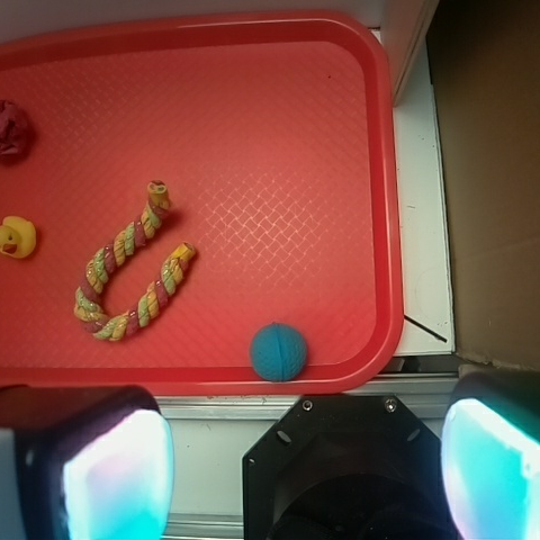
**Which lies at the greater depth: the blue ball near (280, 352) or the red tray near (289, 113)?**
The red tray

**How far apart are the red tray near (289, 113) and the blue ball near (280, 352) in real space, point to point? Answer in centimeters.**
19 cm

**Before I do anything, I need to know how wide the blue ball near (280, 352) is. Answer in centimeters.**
4 cm

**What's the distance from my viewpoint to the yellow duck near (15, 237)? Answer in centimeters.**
28 cm

